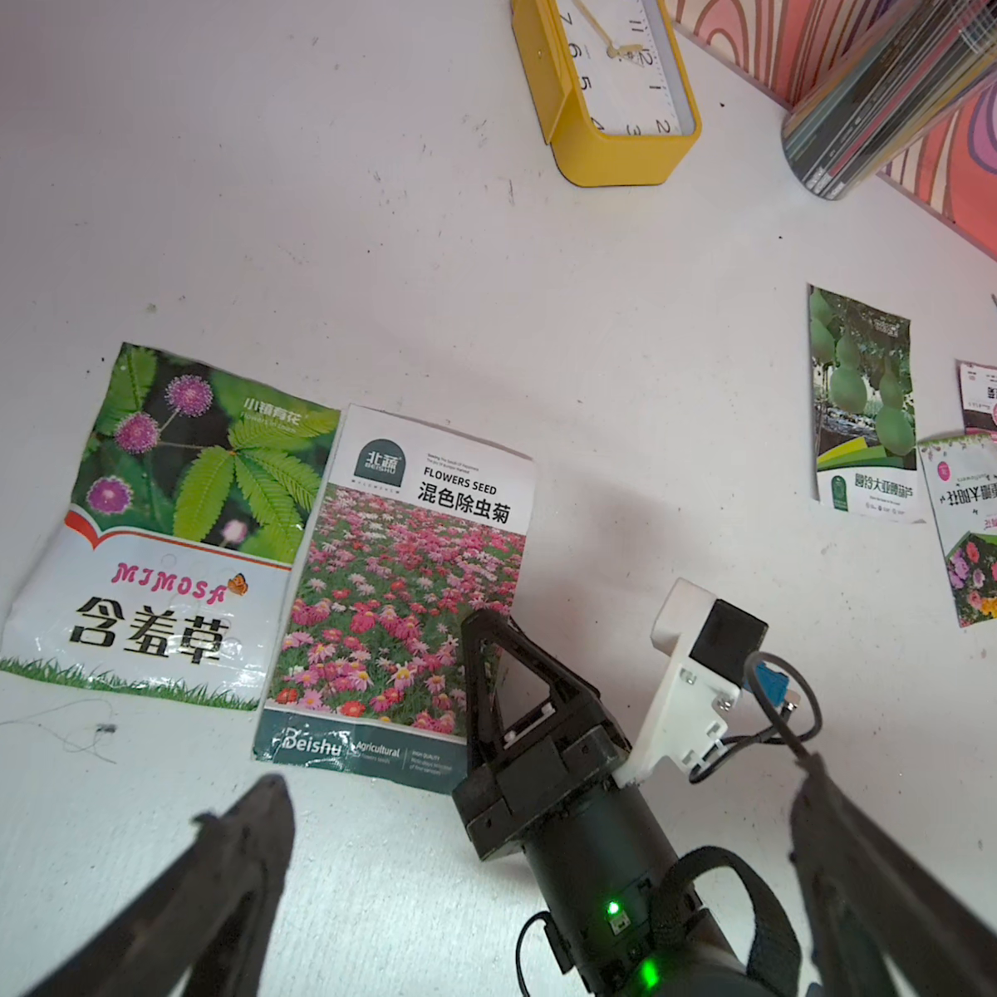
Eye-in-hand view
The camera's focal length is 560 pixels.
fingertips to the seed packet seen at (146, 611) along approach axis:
14.1 cm
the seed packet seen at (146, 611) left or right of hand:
Left
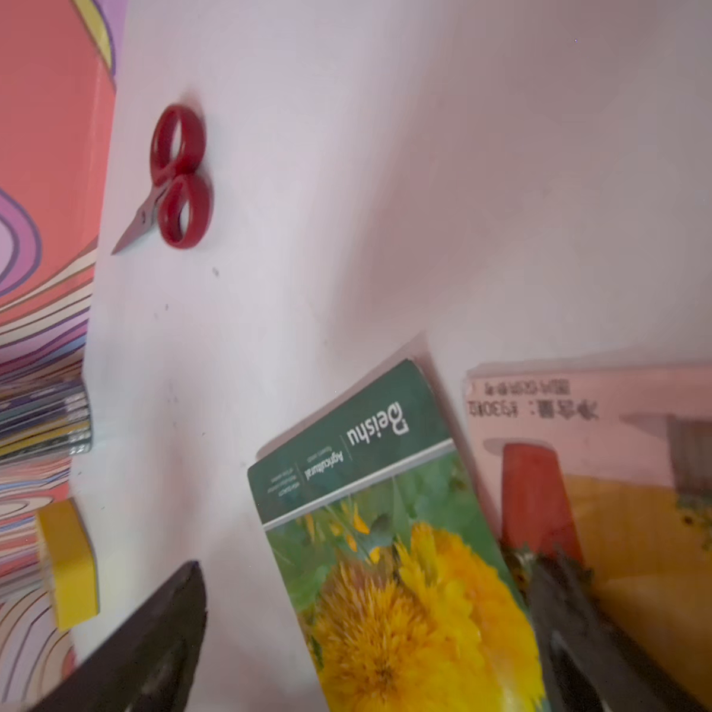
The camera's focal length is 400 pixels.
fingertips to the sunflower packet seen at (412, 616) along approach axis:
1.7 cm
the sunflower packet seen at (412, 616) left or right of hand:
Right
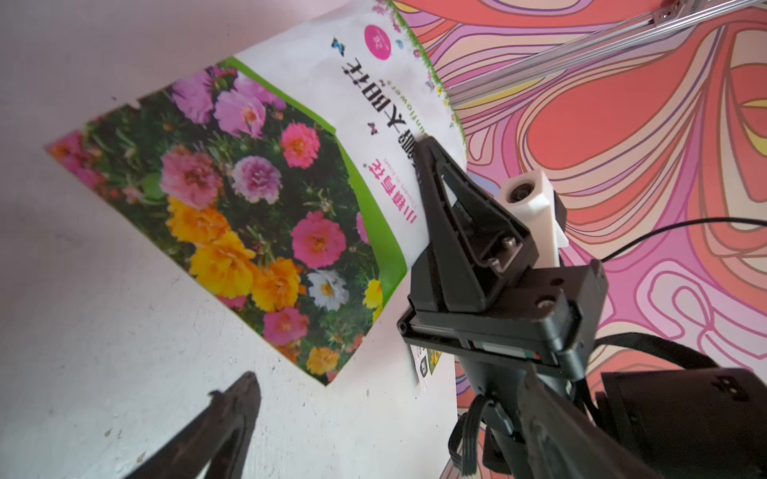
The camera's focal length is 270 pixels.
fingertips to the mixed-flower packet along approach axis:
2.7 cm
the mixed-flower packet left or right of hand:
Left
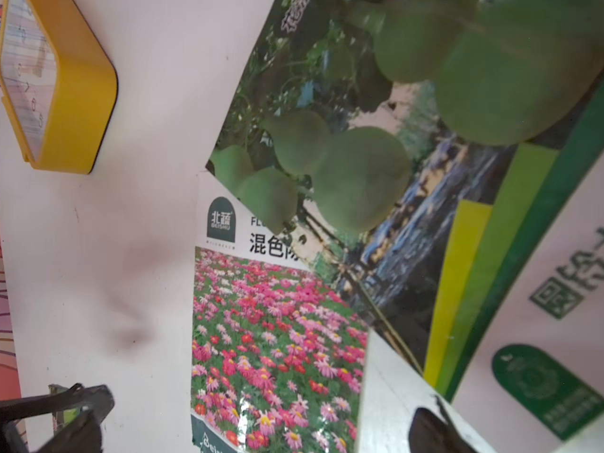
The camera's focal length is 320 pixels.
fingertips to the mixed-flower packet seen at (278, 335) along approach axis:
7.1 cm
